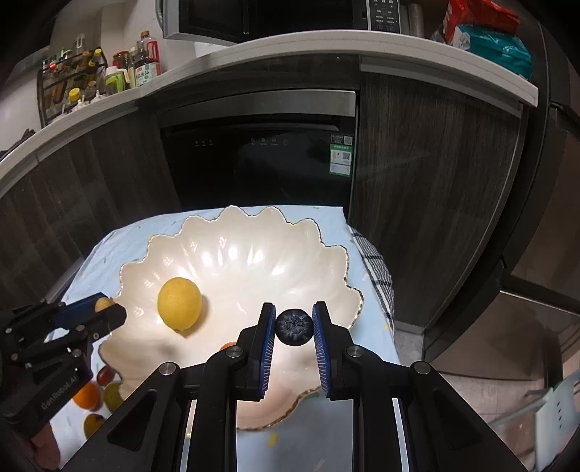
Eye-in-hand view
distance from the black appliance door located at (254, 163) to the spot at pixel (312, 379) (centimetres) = 47.4
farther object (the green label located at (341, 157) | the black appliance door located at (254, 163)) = black appliance door
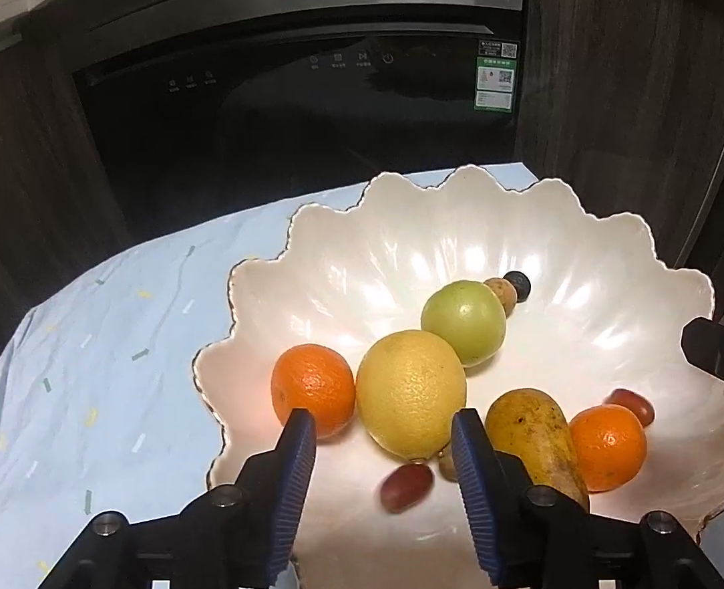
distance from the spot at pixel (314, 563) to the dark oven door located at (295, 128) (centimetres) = 46.2
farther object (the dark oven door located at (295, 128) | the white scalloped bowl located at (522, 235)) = dark oven door
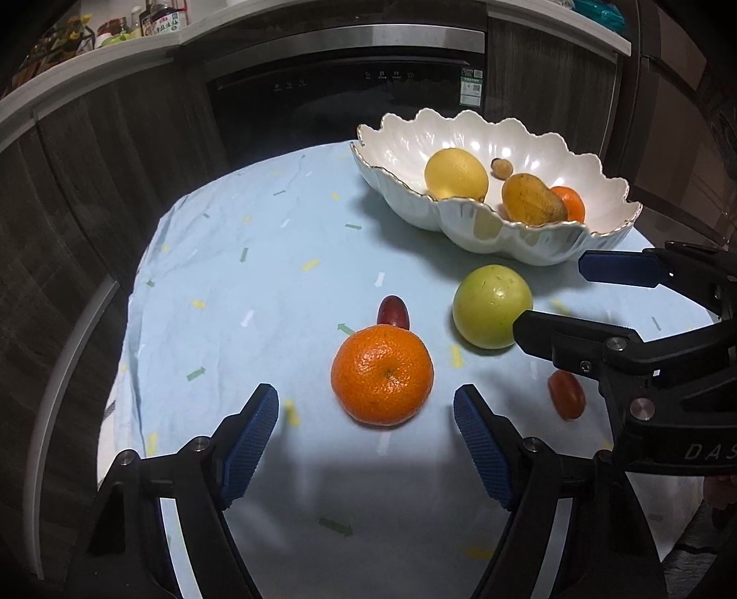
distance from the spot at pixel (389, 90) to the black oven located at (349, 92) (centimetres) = 7.8
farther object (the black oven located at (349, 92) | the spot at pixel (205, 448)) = black oven located at (349, 92)
